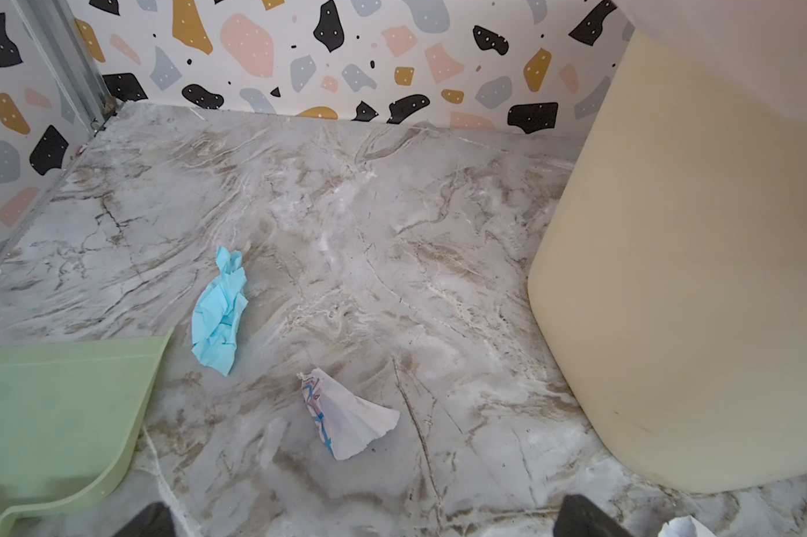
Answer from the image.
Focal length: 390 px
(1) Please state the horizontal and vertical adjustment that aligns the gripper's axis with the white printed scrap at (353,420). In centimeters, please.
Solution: left: 0.4, down: 8.3
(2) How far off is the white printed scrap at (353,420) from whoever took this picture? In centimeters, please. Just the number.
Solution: 24.5
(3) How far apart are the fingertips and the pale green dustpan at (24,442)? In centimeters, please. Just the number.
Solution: 25.9
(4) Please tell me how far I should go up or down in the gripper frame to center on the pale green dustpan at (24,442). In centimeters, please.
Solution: down: 9.3
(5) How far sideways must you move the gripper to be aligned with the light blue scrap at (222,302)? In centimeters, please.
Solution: left: 10.0
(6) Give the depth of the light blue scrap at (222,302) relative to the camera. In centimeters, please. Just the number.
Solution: 28.7
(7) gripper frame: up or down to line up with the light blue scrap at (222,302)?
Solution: down
